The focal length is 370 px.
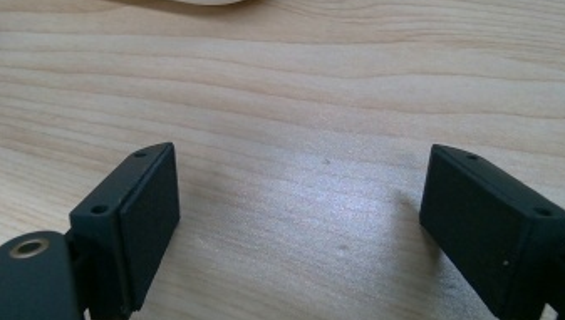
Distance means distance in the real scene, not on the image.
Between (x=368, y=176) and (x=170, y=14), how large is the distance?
9.8 cm

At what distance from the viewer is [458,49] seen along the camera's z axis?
13.5 cm

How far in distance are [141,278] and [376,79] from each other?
9.7cm

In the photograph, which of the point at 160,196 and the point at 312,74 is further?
the point at 312,74

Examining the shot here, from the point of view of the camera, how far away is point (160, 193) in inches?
3.13

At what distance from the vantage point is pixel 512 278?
63mm

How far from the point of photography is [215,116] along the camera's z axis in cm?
11.8

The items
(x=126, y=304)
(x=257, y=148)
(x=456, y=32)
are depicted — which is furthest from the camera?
(x=456, y=32)

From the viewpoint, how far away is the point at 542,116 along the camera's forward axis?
0.400ft

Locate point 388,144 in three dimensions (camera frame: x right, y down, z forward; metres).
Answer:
(0.033, -0.005, 0.115)

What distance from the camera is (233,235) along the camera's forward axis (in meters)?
0.100

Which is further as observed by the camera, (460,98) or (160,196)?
(460,98)

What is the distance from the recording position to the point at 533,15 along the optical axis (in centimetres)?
14.5

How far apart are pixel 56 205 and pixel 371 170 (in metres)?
0.093

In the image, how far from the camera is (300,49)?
13.3 centimetres

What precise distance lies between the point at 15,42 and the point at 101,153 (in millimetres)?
63

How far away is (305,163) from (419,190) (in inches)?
1.35

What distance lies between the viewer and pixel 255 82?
0.410ft

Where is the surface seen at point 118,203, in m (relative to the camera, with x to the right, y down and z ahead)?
(-0.029, 0.008, 0.063)

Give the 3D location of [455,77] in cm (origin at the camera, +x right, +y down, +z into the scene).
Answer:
(6.0, -2.9, 12.9)

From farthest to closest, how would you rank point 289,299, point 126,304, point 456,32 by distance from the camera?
1. point 456,32
2. point 289,299
3. point 126,304

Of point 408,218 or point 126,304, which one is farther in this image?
point 408,218

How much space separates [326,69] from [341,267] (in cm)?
6.8
